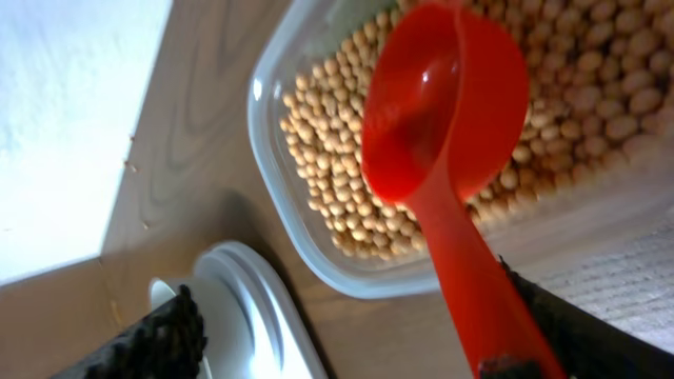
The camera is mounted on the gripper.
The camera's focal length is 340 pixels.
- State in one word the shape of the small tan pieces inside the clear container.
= Round
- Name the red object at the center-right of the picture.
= A plastic scoop
- Can you tell how far the red scoop @ 442,96 is from the camera (centimetres)?
= 11.3
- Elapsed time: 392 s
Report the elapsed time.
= The elapsed time is 392 seconds.
- Please tell me the depth of point 313,323 as seen from the camera. Answer in centimetres.
= 29.5
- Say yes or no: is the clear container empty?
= No, it isn't empty.
